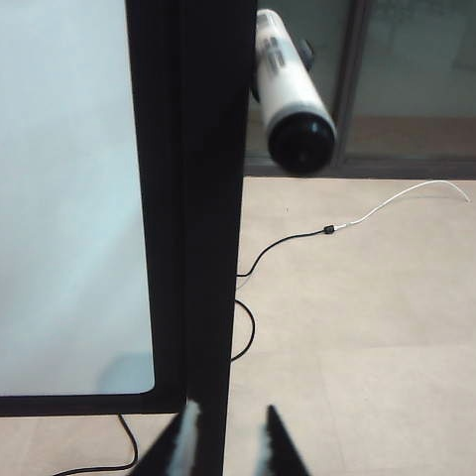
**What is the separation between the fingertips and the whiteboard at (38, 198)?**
about 10.7 centimetres

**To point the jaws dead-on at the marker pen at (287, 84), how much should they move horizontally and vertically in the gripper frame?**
1.1 centimetres to the right, 5.6 centimetres up

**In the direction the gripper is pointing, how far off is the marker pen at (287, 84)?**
about 5.1 centimetres

